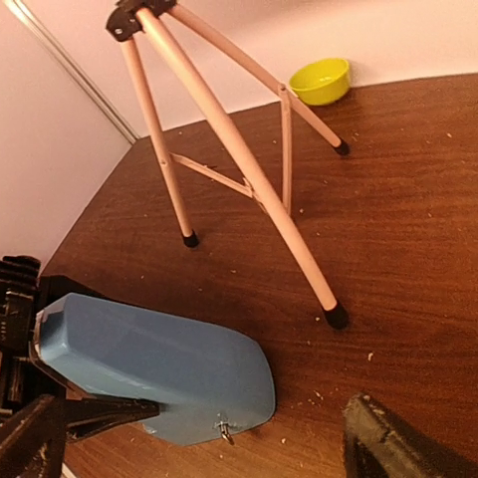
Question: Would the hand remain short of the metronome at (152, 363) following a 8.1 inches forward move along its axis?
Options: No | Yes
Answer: No

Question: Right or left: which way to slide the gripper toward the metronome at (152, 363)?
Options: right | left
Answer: left

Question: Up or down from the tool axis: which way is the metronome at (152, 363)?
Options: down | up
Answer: down

